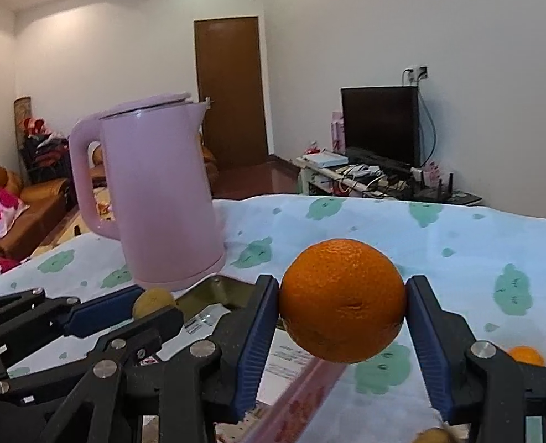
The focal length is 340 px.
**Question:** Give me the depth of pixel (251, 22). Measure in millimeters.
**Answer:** Roughly 3932 mm from the viewpoint.

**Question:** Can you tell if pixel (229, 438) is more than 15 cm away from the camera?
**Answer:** yep

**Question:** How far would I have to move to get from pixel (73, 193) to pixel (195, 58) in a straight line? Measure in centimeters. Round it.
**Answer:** Looks like 221 cm.

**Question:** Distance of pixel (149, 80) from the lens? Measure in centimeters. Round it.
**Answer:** Estimated at 384 cm.

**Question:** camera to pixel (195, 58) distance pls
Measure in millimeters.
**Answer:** Depth: 3916 mm.

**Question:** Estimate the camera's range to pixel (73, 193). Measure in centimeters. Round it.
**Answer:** That's 314 cm.

